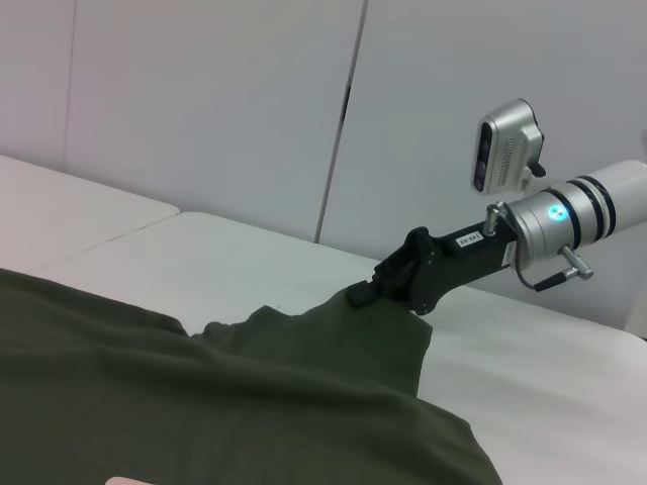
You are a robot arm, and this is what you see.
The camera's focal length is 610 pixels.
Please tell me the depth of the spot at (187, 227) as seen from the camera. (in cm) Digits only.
76.6
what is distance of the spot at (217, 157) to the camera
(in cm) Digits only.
82.5
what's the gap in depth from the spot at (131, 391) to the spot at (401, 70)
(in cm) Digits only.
33.8
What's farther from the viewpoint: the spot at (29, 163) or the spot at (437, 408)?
spot at (29, 163)
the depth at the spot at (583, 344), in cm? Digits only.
65.2
